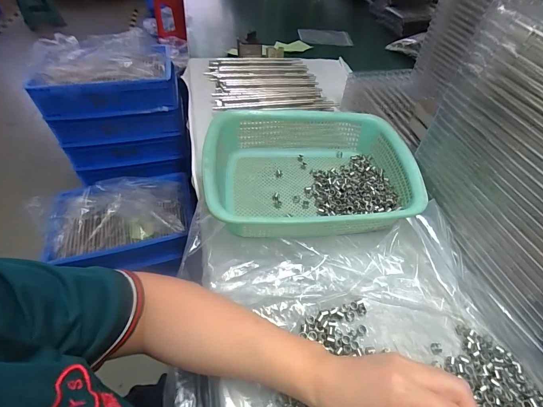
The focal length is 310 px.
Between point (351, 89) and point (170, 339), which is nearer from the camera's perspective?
point (170, 339)

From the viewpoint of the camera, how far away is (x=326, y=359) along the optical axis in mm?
263

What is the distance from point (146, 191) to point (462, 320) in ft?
3.238

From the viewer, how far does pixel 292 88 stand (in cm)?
70.7

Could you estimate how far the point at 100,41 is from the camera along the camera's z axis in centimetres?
115.0

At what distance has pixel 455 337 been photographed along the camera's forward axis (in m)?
0.338

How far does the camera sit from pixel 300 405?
28.7 centimetres

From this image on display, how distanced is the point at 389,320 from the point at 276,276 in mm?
147

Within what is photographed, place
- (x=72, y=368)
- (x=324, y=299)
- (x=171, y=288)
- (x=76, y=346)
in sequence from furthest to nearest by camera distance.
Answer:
(x=324, y=299), (x=171, y=288), (x=76, y=346), (x=72, y=368)

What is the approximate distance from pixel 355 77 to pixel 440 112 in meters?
0.315

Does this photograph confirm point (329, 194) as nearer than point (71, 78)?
Yes

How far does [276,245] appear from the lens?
0.416m

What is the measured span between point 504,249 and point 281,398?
29.1cm

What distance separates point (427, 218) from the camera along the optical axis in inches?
15.04

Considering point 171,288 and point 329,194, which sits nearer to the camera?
point 171,288

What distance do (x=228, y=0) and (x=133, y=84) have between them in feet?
2.893

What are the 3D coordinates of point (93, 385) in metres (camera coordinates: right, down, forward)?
(-0.121, 0.126, 0.228)

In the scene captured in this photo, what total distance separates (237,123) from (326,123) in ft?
0.486

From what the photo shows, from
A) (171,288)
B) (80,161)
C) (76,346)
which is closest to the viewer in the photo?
(76,346)

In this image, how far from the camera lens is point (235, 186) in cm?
49.3

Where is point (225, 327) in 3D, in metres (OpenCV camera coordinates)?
(-0.041, 0.116, 0.293)

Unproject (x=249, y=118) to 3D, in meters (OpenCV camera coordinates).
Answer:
(-0.032, -0.136, 0.497)

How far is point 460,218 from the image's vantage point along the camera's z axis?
0.375m
